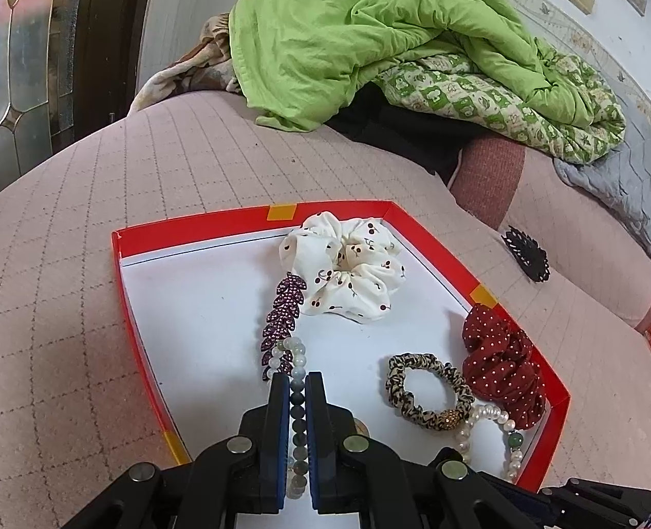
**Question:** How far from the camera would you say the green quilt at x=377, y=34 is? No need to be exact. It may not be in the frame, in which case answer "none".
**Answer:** 40 centimetres

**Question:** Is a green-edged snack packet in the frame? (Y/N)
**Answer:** N

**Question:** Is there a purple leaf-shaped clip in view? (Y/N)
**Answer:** Y

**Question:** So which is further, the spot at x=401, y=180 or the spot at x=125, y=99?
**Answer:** the spot at x=125, y=99

